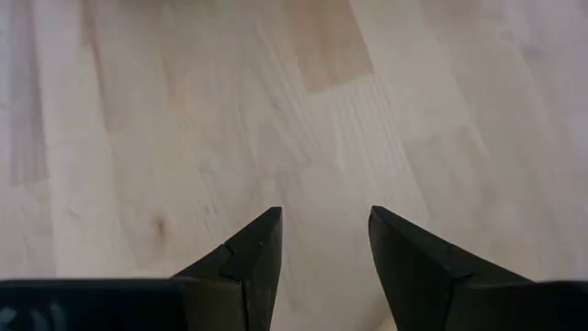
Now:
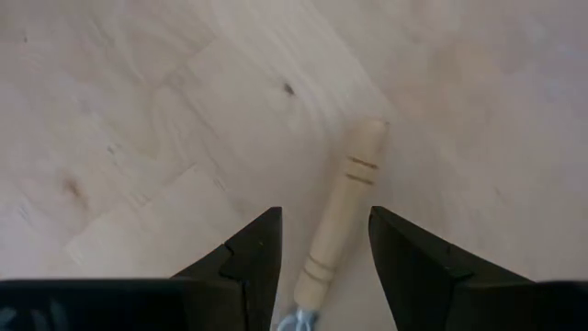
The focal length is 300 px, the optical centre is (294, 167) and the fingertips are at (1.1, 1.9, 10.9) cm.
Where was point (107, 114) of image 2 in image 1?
[218, 182]
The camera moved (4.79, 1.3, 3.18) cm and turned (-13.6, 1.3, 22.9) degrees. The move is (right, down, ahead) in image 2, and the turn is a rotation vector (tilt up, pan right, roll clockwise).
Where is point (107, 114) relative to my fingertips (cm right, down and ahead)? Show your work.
Same point in image 1: (218, 182)
Lens distortion: small
Corrected for the turn = (218, 182) rotated by (13.6, -1.3, -22.9) degrees = (208, 142)
Shift in x = 208 - 107 = 101 px
Pixels from centre = 208 - 294 = -86 px
Depth = (focal length · move right - pixels from centre · move ahead) / shift = (300 · 4.79 - (-86) · 3.18) / 101 = (1437 - (-273.48)) / 101 = 1710.48 / 101 = 16.9 cm
Right of the camera = (x - centre x) · depth / focal length = (107 - 294) · 16.9 / 300 = -10.5 cm
Down from the camera = (y - centre y) · depth / focal length = (114 - 167) · 16.9 / 300 = -3.0 cm
From the fingertips = (right, down, depth) - fingertips = (-10.5, -3.0, 16.9) - (1.1, 1.9, 10.9) = (-11.6, -4.9, 6.0) cm
If I closed now, would that point be between the fingertips? no
